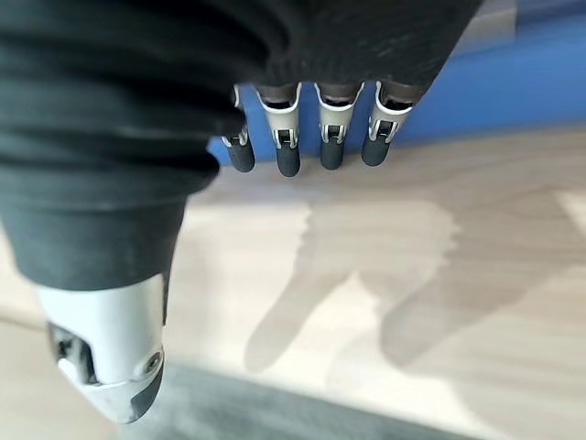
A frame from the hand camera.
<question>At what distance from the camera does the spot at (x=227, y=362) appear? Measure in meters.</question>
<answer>It's 0.181 m away.</answer>
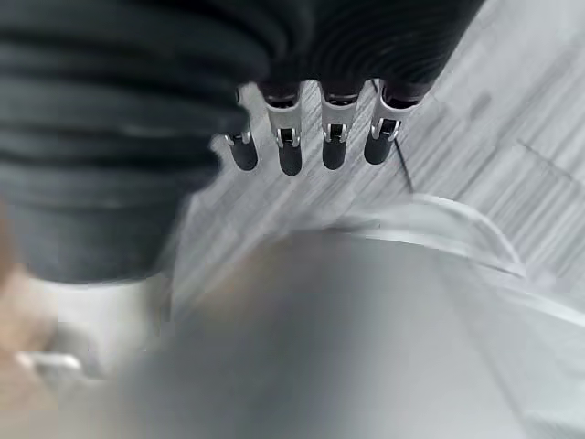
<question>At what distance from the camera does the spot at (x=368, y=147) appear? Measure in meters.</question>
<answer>It's 0.150 m away.</answer>
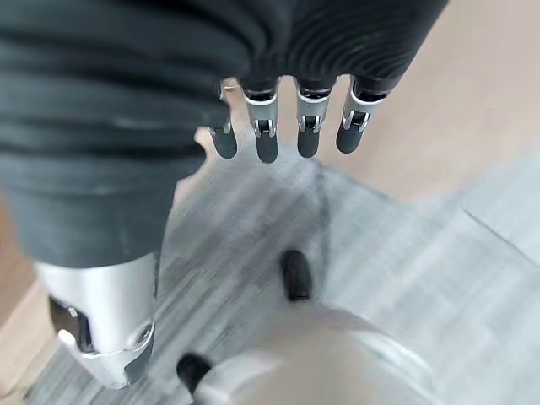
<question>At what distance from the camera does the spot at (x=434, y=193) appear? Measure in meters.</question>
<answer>It's 0.608 m away.</answer>
